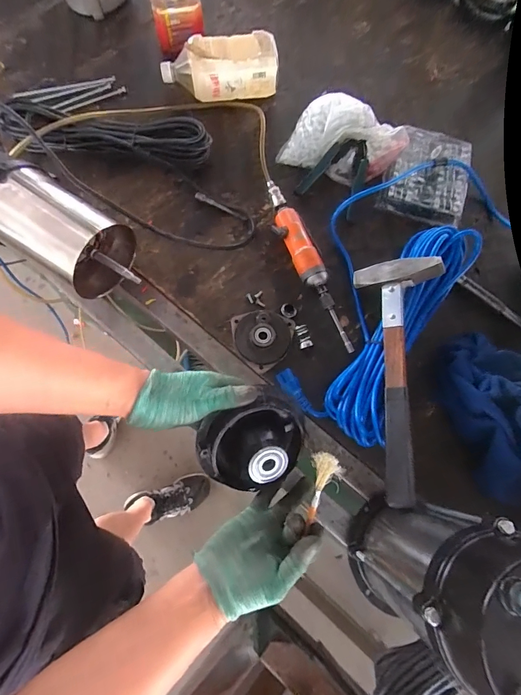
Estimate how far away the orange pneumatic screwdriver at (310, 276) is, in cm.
57.7
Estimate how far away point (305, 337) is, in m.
0.539
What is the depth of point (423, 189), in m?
0.611
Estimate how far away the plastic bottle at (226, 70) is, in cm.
67.1
